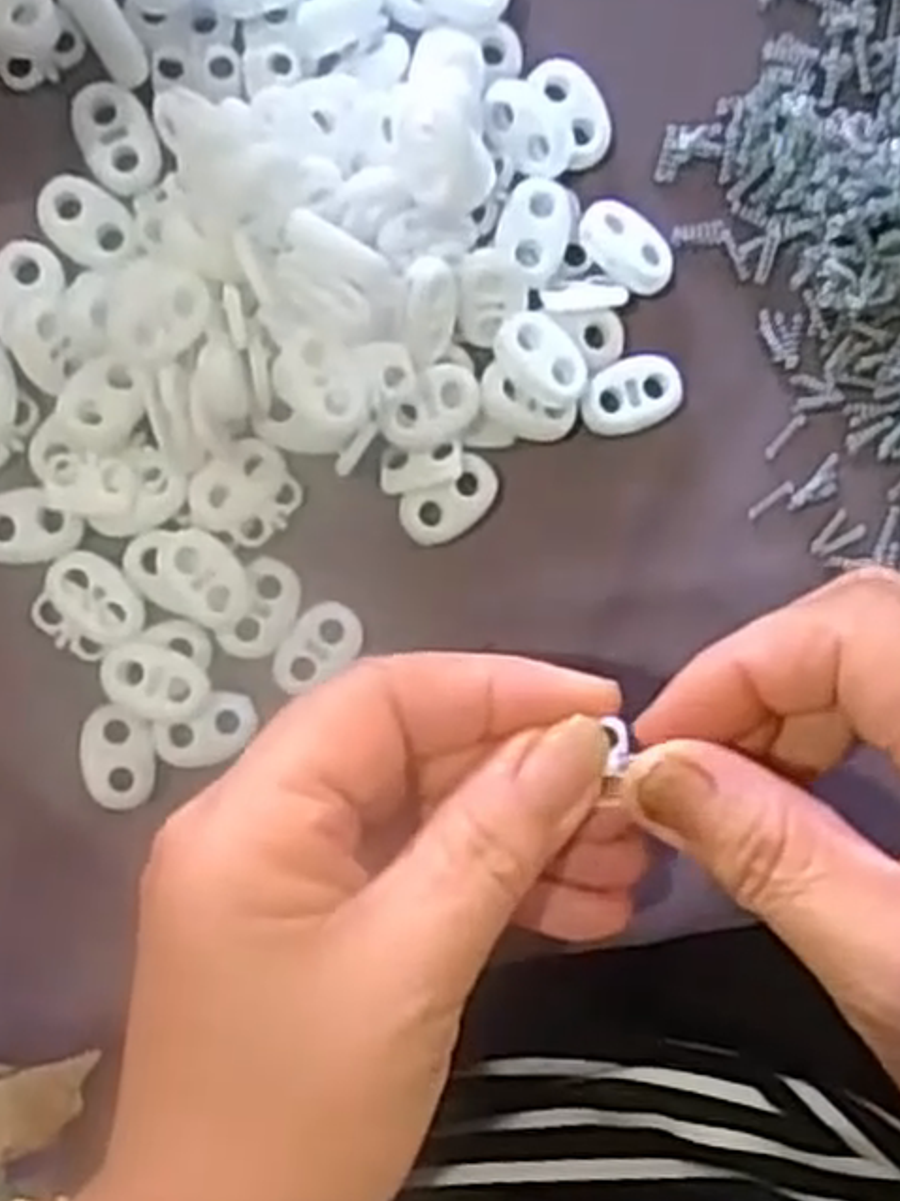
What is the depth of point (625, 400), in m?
0.293
